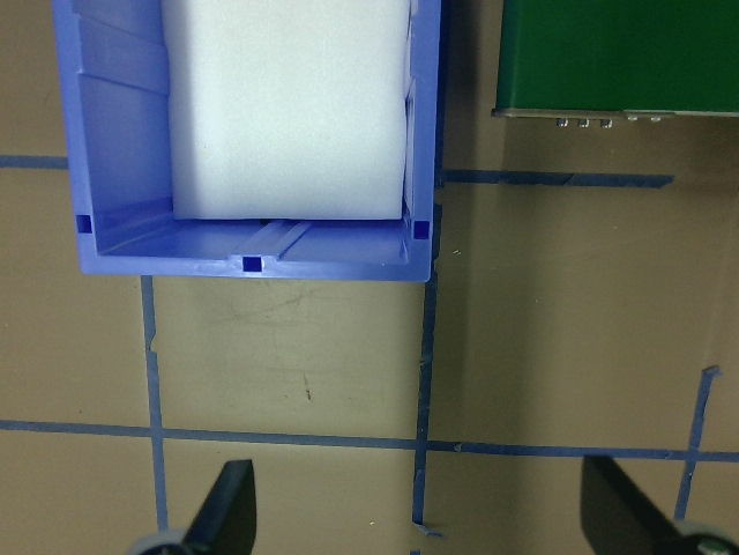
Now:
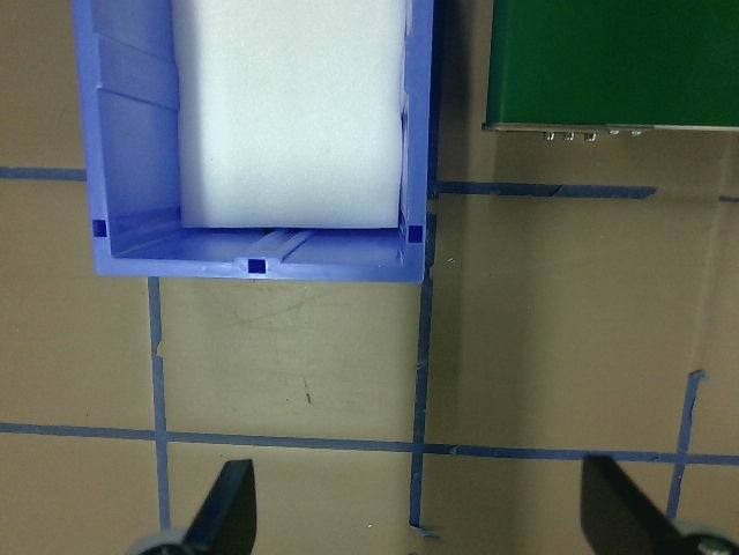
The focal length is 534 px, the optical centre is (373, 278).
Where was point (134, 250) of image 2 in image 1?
[122, 246]
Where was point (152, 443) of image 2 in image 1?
[148, 440]
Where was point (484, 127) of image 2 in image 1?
[493, 113]
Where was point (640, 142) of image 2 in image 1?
[659, 129]
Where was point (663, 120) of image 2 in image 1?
[684, 106]
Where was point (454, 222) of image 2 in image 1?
[460, 213]
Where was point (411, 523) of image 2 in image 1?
[414, 520]
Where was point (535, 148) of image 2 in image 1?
[547, 135]
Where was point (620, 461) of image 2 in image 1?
[625, 459]
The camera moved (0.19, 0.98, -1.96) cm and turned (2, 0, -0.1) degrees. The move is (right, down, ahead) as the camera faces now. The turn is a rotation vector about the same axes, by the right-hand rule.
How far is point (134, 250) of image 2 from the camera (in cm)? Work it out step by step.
Same point in image 1: (122, 246)
Lens distortion: small
Without the rotation = (122, 246) rotated by (-2, 0, 0.1) degrees = (122, 264)
Disparity in y = 264 − 250 = 14 px
Pixels from centre = 264 − 278 = -14 px
Depth = (focal length × move down − pixels from centre × move ahead) ÷ disparity = (534 × 0.98 − (-14) × (-1.96)) ÷ 14 = (523.32 − 27.44) ÷ 14 = 495.88 ÷ 14 = 35.4 cm
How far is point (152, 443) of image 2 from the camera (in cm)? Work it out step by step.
Same point in image 1: (148, 440)
Lens distortion: small
Without the rotation = (148, 440) rotated by (-2, 0, 0.1) degrees = (145, 460)
Disparity in y = 460 − 443 = 17 px
Pixels from centre = 460 − 278 = 182 px
Depth = (focal length × move down − pixels from centre × move ahead) ÷ disparity = (534 × 0.98 − 182 × (-1.96)) ÷ 17 = (523.32 − (-356.72)) ÷ 17 = 880.04 ÷ 17 = 51.8 cm
